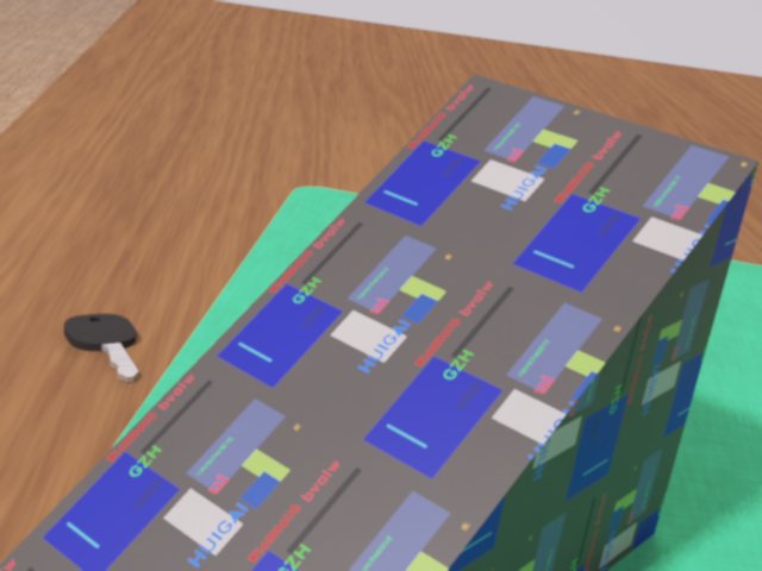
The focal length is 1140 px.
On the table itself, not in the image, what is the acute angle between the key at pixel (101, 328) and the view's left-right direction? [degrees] 62 degrees.
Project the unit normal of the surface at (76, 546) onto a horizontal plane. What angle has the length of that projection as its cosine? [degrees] 56 degrees.
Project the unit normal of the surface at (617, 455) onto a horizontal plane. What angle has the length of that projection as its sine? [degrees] 90 degrees.
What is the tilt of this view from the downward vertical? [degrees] 68 degrees.
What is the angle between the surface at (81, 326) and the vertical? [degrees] 90 degrees.
